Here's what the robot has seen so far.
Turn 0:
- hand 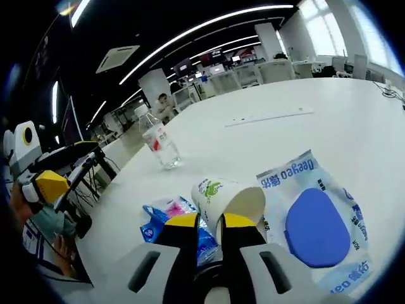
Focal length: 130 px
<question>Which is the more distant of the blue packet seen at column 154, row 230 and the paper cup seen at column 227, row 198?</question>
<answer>blue packet</answer>
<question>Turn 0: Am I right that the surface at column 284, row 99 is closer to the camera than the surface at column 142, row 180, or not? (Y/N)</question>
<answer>N</answer>
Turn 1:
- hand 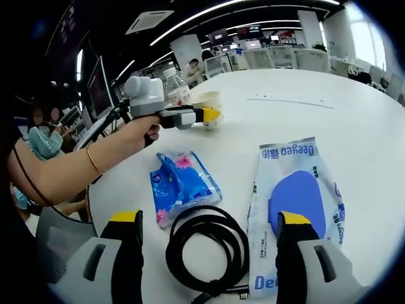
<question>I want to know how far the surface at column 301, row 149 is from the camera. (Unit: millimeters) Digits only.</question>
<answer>171</answer>
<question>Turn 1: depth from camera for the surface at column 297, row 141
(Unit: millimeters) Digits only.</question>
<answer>177</answer>
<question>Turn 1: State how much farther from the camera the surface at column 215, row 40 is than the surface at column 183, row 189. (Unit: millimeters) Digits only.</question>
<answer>2279</answer>
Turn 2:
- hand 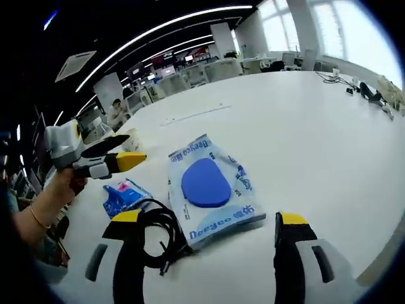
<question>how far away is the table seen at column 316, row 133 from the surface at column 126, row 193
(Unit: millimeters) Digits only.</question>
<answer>467</answer>
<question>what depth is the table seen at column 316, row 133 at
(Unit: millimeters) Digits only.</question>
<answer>236</answer>
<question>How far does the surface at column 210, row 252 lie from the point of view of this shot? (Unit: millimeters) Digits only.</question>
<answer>141</answer>
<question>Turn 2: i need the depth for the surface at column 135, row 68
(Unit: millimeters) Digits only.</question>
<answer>2545</answer>
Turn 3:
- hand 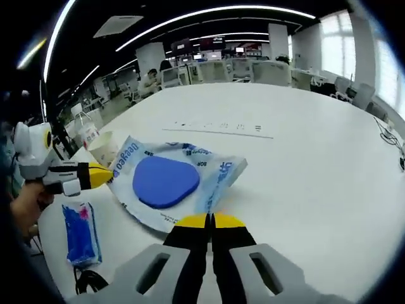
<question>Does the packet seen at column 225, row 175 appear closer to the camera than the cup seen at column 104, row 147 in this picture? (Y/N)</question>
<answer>Y</answer>
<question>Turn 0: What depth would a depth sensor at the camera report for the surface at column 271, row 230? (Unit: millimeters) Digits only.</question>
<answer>122</answer>
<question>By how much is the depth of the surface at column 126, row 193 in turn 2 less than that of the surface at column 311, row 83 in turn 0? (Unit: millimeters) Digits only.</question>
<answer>254</answer>
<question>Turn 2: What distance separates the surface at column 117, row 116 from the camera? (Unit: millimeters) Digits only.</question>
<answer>2623</answer>
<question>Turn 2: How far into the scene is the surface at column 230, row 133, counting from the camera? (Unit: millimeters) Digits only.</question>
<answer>328</answer>
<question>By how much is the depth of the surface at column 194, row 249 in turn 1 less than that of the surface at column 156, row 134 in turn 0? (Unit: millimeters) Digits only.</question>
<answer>152</answer>
